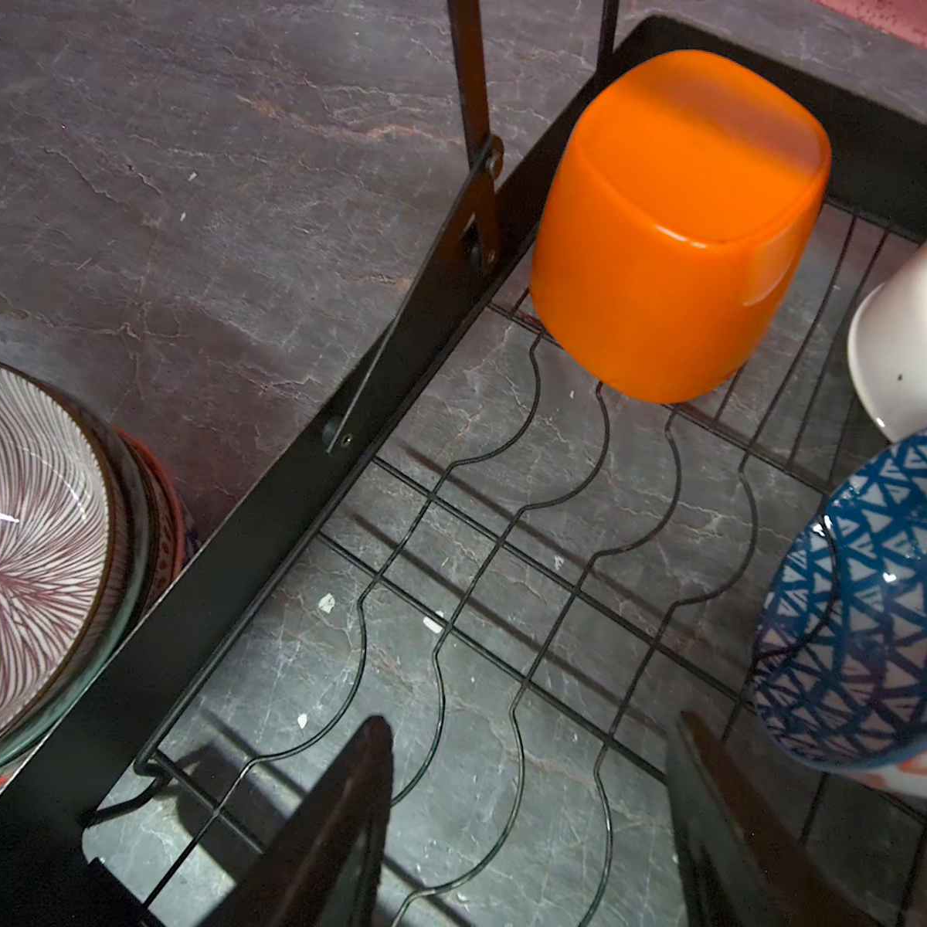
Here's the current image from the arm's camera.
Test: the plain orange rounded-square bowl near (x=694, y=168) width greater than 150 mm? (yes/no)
No.
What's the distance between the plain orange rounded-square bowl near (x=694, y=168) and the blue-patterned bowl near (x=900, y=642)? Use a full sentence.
The distance separating the plain orange rounded-square bowl near (x=694, y=168) and the blue-patterned bowl near (x=900, y=642) is roughly 181 mm.
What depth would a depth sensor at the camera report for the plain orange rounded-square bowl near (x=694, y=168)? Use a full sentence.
The plain orange rounded-square bowl near (x=694, y=168) is at a depth of 179 mm.
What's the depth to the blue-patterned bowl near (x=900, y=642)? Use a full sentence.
Seen from the camera, the blue-patterned bowl near (x=900, y=642) lies at a depth of 198 mm.
